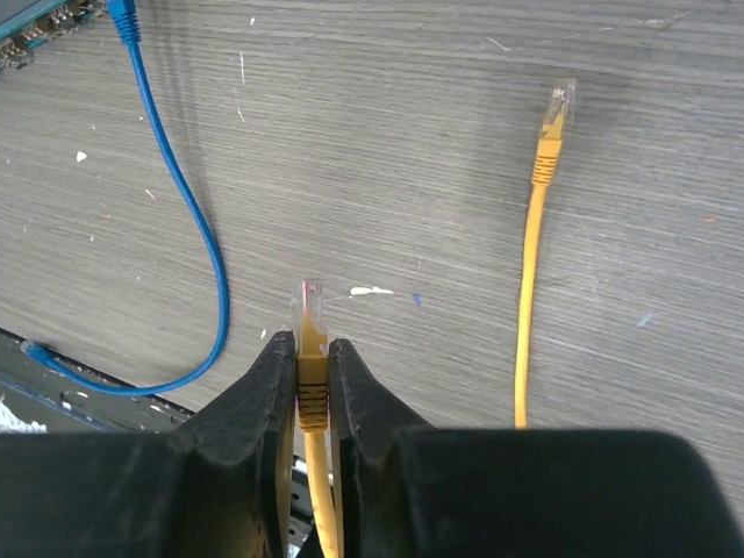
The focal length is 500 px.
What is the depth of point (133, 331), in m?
0.41
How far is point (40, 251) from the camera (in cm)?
42.1
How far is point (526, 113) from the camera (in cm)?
23.4
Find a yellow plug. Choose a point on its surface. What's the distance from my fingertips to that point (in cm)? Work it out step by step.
Where the fingertips would meet: pixel (312, 346), depth ≈ 14.9 cm
Yellow plug: pixel (563, 95), depth ≈ 22.5 cm
Forward = object depth - fingertip depth = 22.5 - 14.9 = 7.6 cm
Right of the fingertips ≈ 11.1 cm
Down from the fingertips ≈ -10.4 cm
Straight-line distance = √(forward² + right² + down²) = √(7.6² + 11.1² + (-10.4)²) = 17.0 cm
